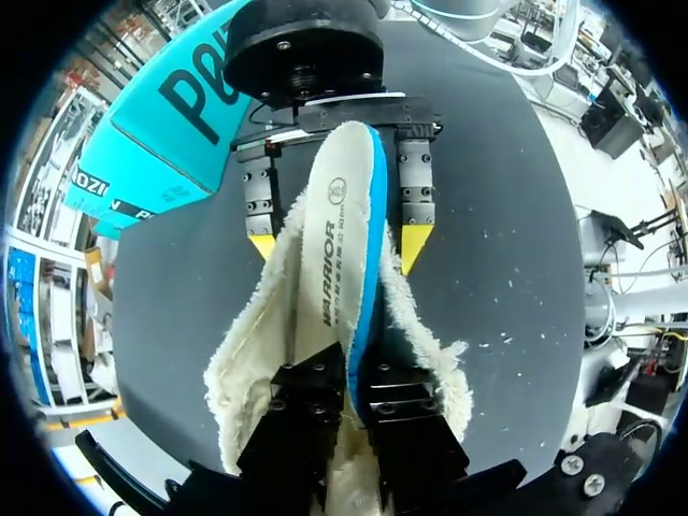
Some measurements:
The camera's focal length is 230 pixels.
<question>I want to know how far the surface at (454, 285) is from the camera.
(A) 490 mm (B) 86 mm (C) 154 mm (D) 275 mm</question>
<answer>(C)</answer>
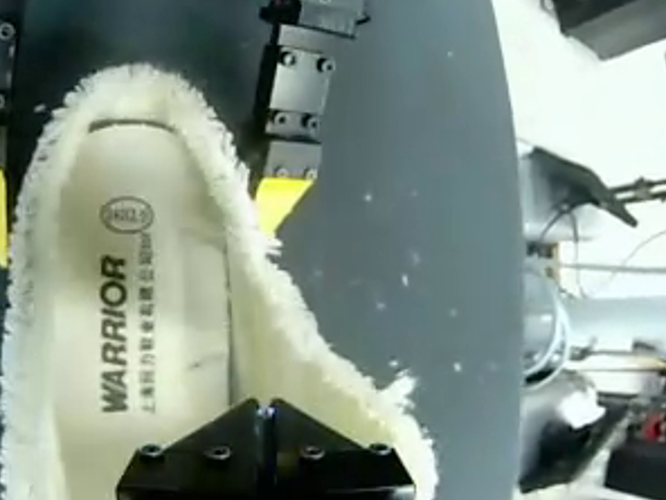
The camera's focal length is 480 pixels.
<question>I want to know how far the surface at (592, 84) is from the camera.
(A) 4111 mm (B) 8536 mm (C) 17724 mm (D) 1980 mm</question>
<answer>(D)</answer>
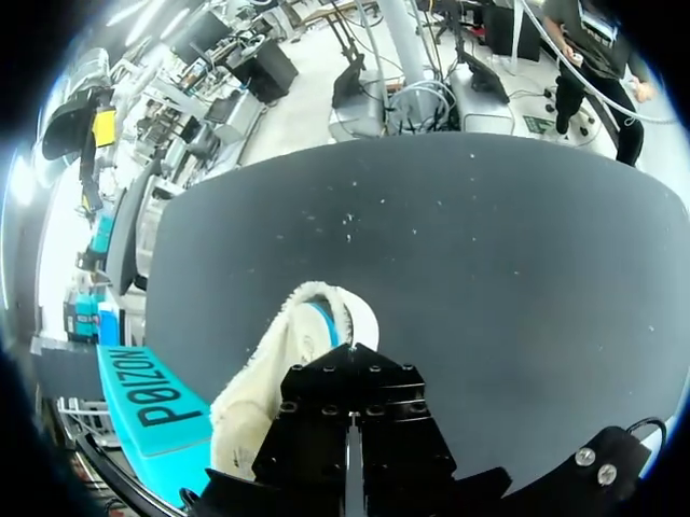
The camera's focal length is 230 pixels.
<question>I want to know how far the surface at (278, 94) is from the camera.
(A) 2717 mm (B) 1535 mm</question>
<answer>(B)</answer>
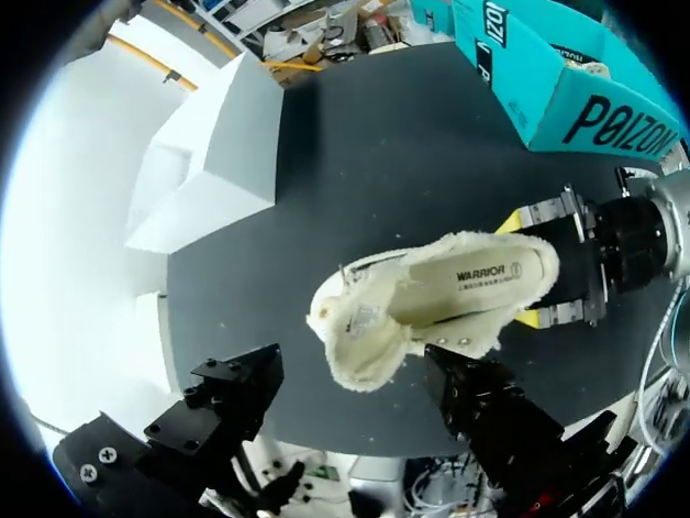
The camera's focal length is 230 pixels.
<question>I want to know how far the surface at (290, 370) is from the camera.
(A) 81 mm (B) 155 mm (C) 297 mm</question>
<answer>(C)</answer>
